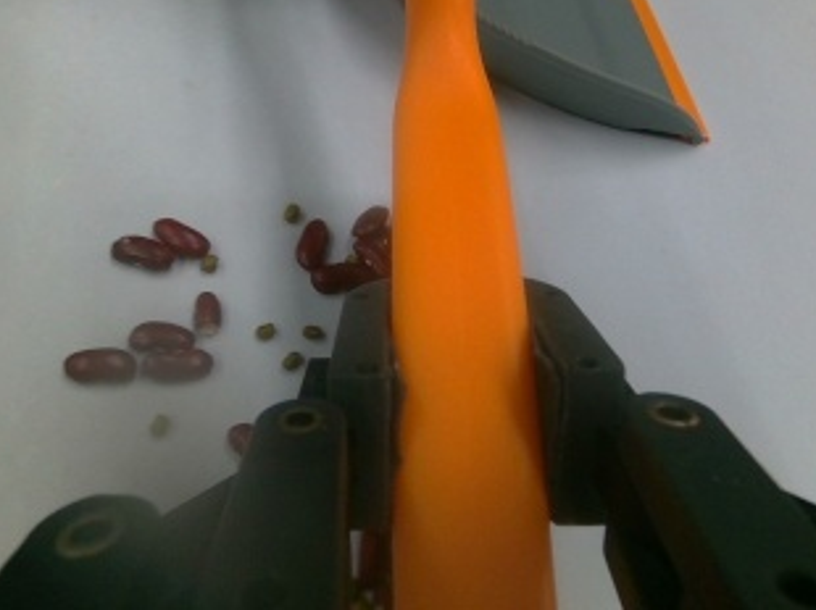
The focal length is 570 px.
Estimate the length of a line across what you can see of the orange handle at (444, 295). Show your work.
True size ≈ 2.0 cm
Endpoints: (394, 298), (523, 292)
Size in pixels = sqrt((523 - 394)^2 + (298 - 292)^2) = 129 px
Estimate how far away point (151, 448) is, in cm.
13.2
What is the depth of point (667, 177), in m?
0.22
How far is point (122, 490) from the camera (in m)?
0.13
